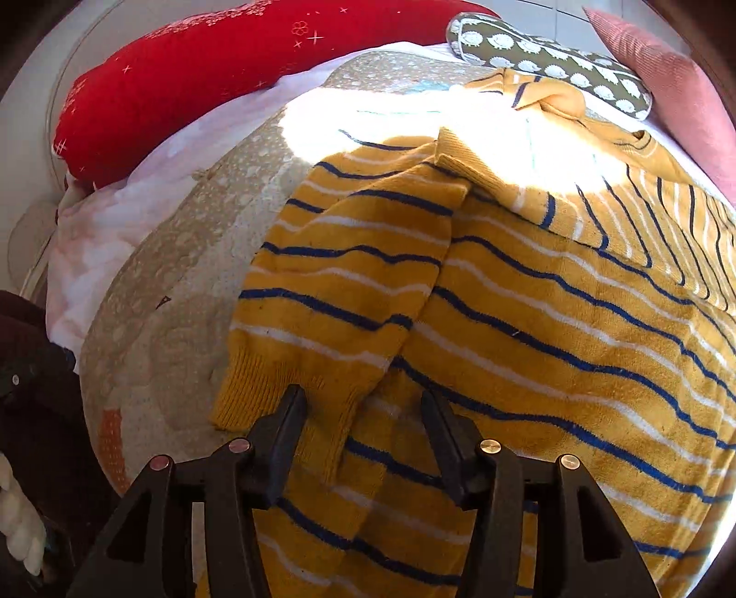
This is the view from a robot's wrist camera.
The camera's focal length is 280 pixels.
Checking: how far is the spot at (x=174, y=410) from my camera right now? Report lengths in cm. 12.8
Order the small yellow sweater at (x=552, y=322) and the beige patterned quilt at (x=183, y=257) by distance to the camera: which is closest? small yellow sweater
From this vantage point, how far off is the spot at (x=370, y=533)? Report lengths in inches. 3.6
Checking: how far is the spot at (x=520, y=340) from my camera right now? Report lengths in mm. 118
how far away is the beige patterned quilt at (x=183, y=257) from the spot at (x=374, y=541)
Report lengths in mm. 226
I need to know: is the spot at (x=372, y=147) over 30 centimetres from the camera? nope
